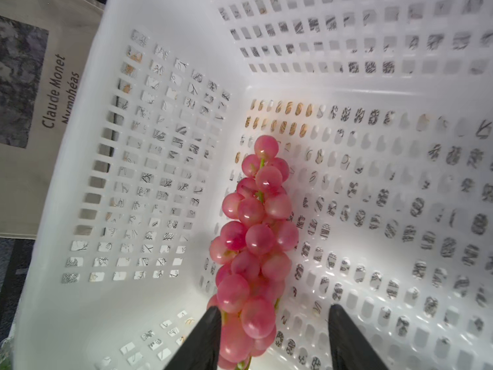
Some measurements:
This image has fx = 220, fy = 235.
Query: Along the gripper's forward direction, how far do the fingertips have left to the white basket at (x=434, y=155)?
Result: 6.2cm
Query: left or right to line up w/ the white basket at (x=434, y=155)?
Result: right
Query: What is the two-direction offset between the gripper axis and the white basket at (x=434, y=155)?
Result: 9.4cm to the right, then 4.8cm up
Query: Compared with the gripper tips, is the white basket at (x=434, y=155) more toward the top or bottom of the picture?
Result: top
